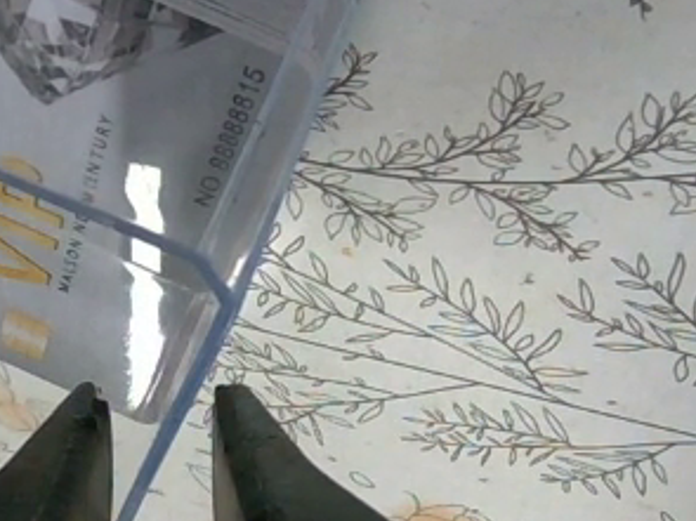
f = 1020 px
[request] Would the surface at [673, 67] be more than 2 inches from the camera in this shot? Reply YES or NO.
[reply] YES
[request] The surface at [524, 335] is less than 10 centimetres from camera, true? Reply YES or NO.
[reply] NO
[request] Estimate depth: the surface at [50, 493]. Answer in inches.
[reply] I'd say 4 inches.
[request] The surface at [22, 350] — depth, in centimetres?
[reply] It's 17 centimetres away.
